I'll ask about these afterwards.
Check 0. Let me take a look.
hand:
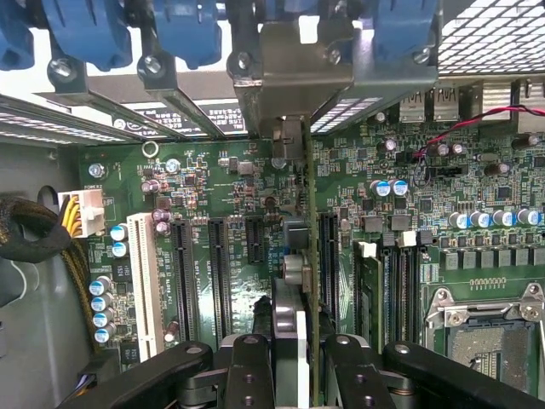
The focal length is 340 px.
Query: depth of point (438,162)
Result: The camera sees point (438,162) at a depth of 7.4 inches.
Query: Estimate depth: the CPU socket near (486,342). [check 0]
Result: The z-distance from the camera to the CPU socket near (486,342) is 7.8 inches.
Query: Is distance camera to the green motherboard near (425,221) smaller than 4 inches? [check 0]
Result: no
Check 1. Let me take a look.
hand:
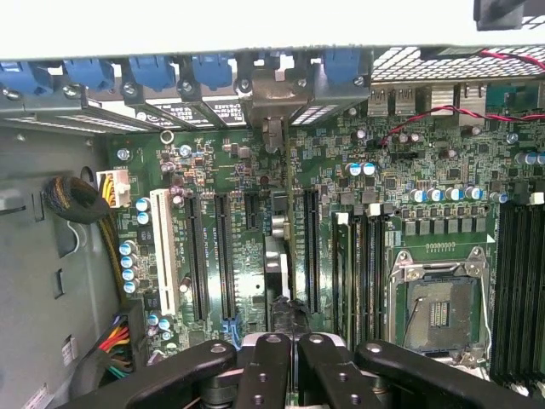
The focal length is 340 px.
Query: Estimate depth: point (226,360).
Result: As far as I can tell, point (226,360) is 3.8 inches from the camera.
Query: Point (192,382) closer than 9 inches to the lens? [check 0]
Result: yes
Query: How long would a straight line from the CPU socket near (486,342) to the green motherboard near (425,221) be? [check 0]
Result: The estimated distance from the green motherboard near (425,221) to the CPU socket near (486,342) is 3.3 inches.
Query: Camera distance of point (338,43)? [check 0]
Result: Seen from the camera, point (338,43) lies at a depth of 2.9 inches.
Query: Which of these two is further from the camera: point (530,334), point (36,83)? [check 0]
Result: Comparing how far point (530,334) and point (36,83) are from the camera, the farther is point (530,334).
